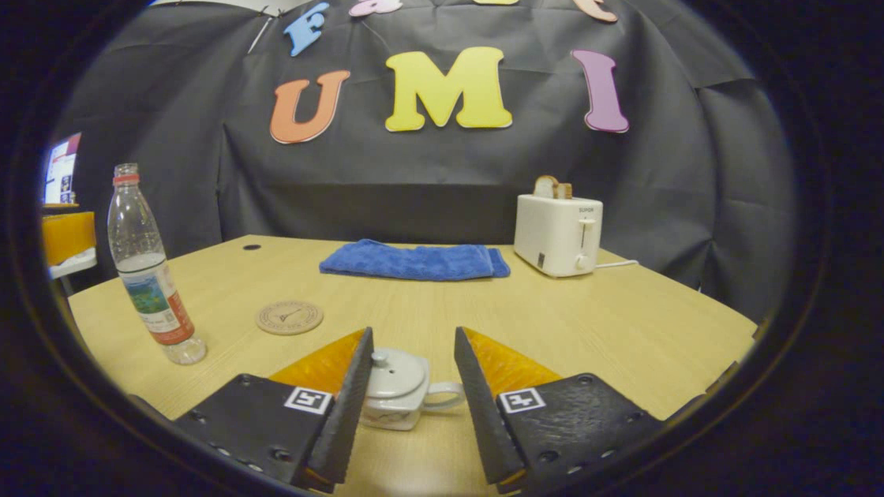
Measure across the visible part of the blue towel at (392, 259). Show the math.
Actual size ≈ 38.1 cm
Edge pixels: (329, 256), (507, 265)
Apparent size = √((507 − 329)² + (265 − 256)²) = 178 px
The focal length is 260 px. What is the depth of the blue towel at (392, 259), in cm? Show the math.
Distance from the camera = focal length × actual size ÷ apparent size = 260 × 38.1 ÷ 178 = 55.7 cm
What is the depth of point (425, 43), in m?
0.58
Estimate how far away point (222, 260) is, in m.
0.55
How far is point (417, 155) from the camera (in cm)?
67.9
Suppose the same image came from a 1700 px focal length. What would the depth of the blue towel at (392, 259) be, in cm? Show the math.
Distance from the camera = focal length × actual size ÷ apparent size = 1700 × 38.1 ÷ 178 = 363.9 cm
